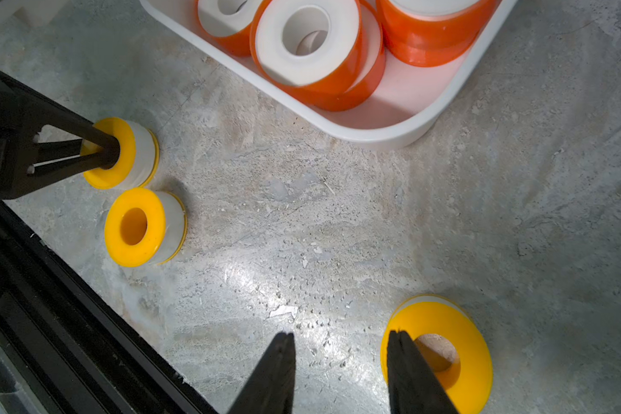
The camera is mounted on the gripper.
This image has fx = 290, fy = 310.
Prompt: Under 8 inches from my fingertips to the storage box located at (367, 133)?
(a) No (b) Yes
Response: b

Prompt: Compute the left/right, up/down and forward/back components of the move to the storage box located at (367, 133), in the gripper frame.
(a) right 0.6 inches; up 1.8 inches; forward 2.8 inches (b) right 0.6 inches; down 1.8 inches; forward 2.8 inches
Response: a

